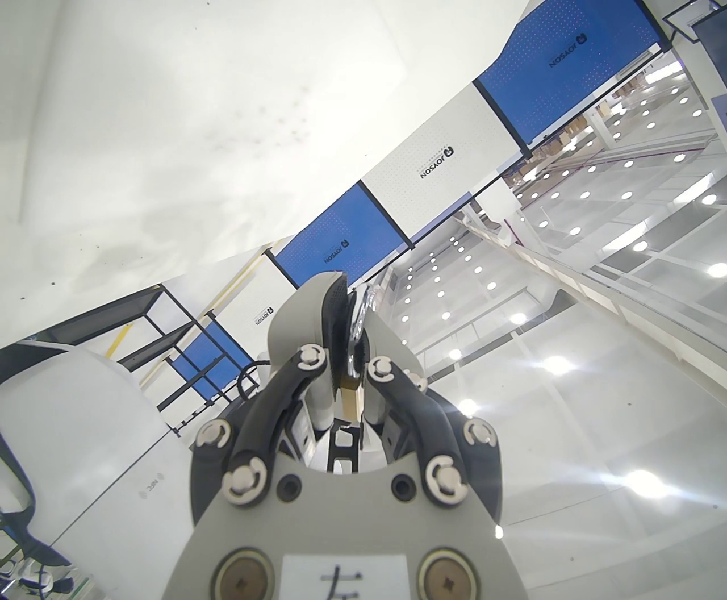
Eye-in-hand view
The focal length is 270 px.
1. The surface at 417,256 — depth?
~12.61 meters
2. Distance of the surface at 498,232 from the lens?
~11.01 meters
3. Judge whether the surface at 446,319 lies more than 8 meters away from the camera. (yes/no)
yes
